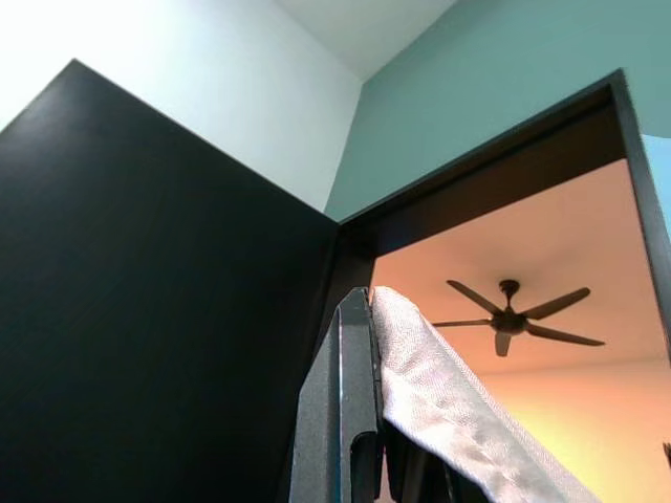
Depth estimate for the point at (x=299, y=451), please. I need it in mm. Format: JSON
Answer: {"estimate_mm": 69}
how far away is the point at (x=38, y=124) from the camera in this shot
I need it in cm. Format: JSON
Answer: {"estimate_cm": 82.9}
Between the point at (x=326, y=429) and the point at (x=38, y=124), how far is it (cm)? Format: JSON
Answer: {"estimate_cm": 99.3}
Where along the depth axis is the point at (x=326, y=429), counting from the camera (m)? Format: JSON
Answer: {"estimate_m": 0.068}
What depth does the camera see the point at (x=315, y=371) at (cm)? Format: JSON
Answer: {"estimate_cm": 8.0}
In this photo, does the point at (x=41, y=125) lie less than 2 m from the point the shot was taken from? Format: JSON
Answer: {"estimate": true}
